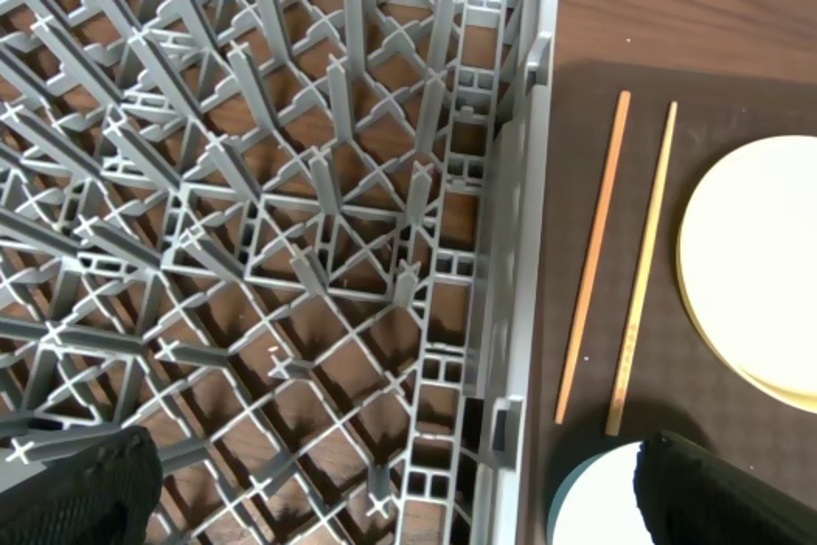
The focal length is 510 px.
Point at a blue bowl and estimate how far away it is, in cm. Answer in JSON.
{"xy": [598, 505], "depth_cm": 28.1}
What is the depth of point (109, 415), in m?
0.30
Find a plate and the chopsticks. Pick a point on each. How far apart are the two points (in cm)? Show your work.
Plate: at (791, 266), depth: about 34.0 cm
Chopsticks: at (645, 258), depth: about 33.6 cm
Difference in the image plane: about 10.3 cm
Depth difference = 34.0 - 33.6 = 0.4 cm
Straight-line distance = sqrt(difference in the image plane^2 + depth difference^2) = sqrt(10.3^2 + 0.4^2) = 10.3 cm
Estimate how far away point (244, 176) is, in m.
0.29
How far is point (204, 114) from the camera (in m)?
0.35
